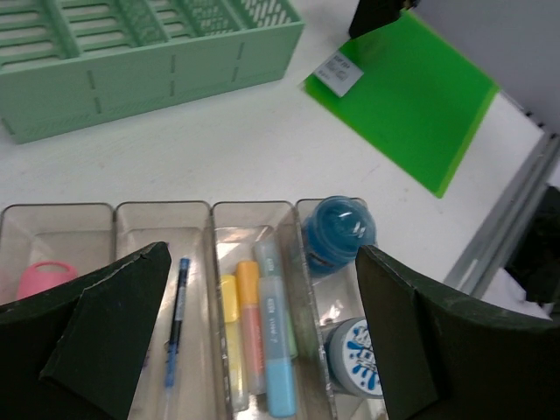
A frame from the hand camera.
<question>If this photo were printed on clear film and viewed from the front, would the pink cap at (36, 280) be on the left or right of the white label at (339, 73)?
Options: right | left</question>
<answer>left</answer>
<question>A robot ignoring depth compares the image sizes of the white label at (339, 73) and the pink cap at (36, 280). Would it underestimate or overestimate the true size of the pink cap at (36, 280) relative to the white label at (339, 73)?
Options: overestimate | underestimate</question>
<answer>overestimate</answer>
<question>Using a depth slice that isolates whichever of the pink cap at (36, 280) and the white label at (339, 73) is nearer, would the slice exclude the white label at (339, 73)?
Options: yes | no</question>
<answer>yes</answer>
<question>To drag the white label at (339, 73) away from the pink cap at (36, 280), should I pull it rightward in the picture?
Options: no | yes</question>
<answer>yes</answer>
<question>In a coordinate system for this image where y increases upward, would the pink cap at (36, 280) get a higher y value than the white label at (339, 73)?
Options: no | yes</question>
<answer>no</answer>
